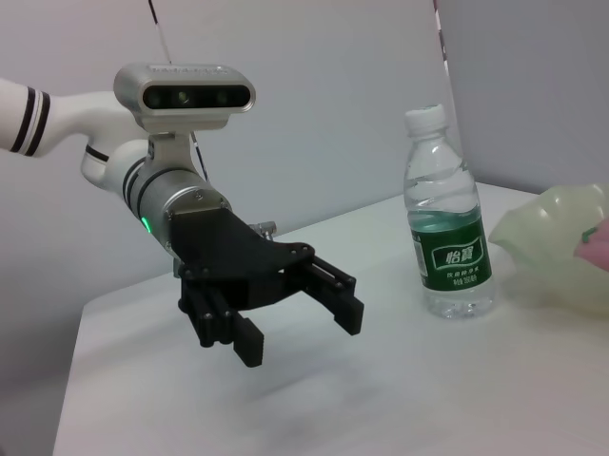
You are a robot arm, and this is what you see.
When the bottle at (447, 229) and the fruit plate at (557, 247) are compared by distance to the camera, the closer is the bottle.
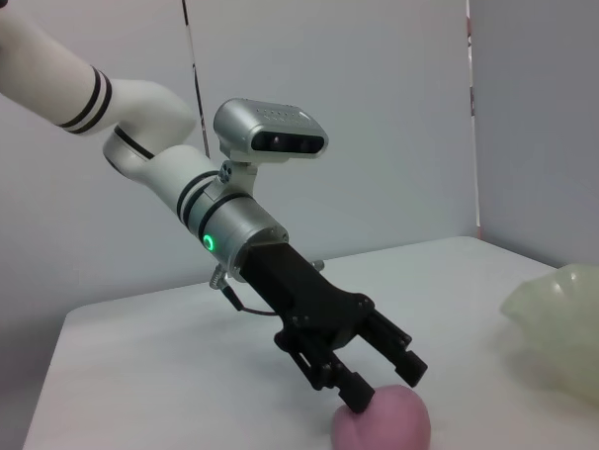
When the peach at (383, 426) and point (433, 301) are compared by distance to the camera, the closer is the peach at (383, 426).
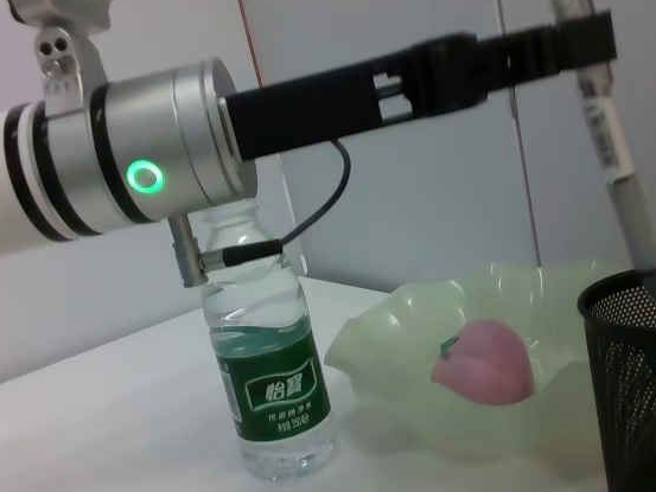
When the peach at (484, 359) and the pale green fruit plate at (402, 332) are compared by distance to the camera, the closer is the peach.
